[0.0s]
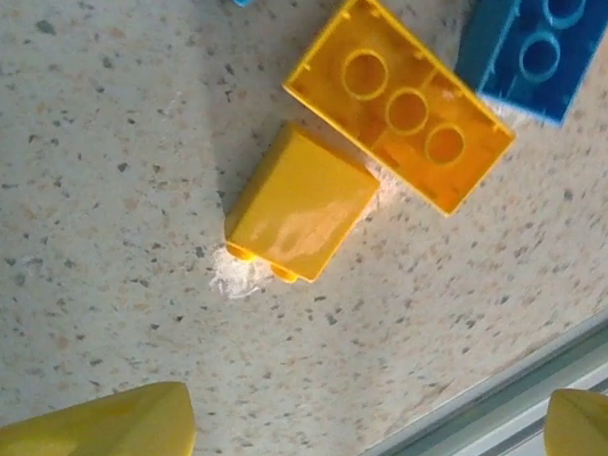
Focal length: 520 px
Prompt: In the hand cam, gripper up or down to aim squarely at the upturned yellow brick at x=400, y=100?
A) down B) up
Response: B

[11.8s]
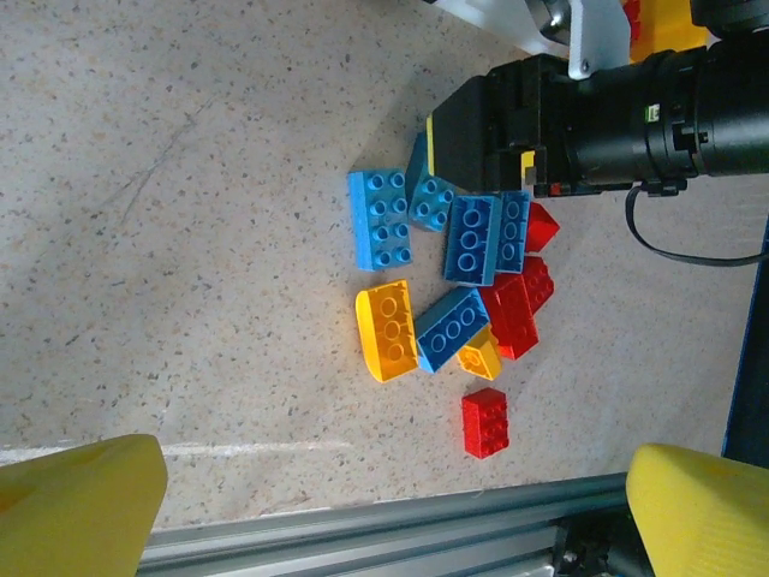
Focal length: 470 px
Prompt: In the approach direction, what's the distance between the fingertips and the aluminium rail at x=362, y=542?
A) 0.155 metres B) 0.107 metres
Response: A

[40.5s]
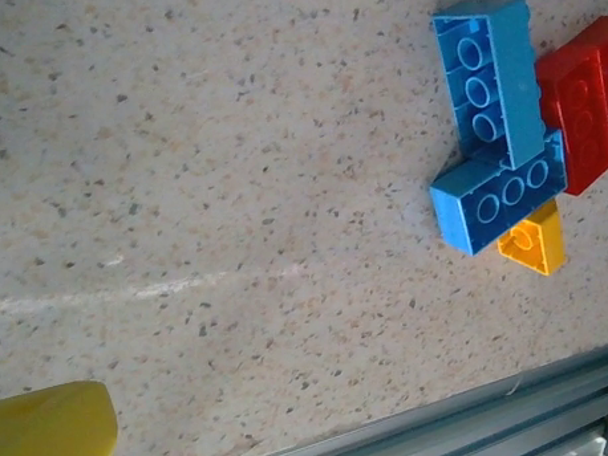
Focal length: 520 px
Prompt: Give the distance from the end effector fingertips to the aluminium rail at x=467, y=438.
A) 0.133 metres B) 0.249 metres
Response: B

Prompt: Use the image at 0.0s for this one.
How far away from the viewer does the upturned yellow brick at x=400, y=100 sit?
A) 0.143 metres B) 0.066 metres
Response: A

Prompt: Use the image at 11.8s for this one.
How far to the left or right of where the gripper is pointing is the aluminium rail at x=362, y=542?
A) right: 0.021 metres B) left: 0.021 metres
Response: B

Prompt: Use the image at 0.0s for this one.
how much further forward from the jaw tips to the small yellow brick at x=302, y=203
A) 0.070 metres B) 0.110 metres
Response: A

